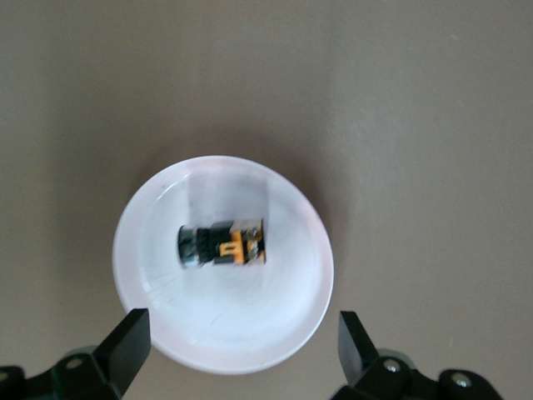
Which way must you shift to be aligned with the orange switch near (222, 243): left or right? Answer: left
The orange switch near (222, 243) is how far from the camera (millimetres)? A rough figure will do. Answer: about 240 millimeters
quick one: wrist camera frame, up or down for the fingers to point at the orange switch near (222, 243) Answer: up
